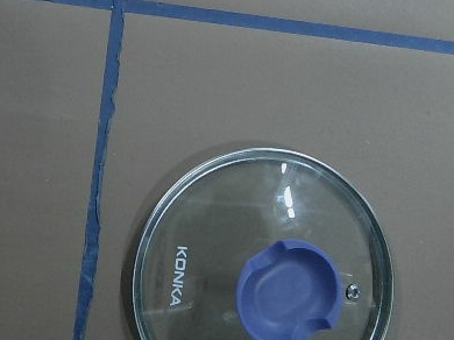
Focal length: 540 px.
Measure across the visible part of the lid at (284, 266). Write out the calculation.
True span: about 17.2 cm
Edge pixels: (135, 266), (390, 266)
Span in the image = 390 - 135 = 255 px
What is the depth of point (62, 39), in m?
0.362
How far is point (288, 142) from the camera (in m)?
0.375
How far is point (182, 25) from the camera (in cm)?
37.6
